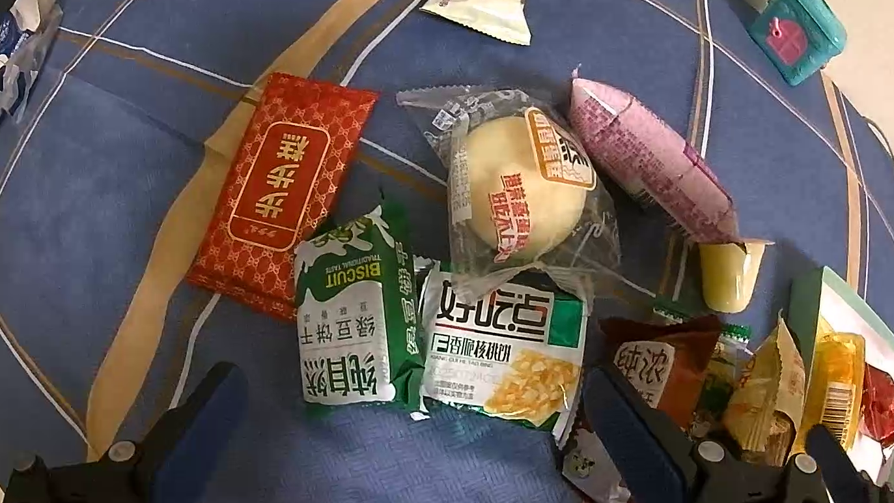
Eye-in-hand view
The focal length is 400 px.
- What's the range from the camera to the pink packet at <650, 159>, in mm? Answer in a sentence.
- The camera is separated from the pink packet at <650, 159> by 136 millimeters.
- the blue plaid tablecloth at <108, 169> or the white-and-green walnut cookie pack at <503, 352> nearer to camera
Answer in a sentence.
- Checking the blue plaid tablecloth at <108, 169> against the white-and-green walnut cookie pack at <503, 352>, the one with less depth is the white-and-green walnut cookie pack.
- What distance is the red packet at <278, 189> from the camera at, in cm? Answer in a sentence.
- The distance from the camera to the red packet at <278, 189> is 16.4 centimeters.
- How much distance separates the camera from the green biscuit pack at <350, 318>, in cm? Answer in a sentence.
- In camera coordinates, the green biscuit pack at <350, 318> has a depth of 12.7 centimeters.
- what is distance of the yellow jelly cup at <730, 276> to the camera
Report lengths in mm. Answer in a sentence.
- From the viewpoint of this photo, the yellow jelly cup at <730, 276> is 145 millimeters away.
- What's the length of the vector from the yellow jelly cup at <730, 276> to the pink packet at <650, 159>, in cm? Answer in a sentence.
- The actual distance between the yellow jelly cup at <730, 276> and the pink packet at <650, 159> is close to 7.4 centimeters.
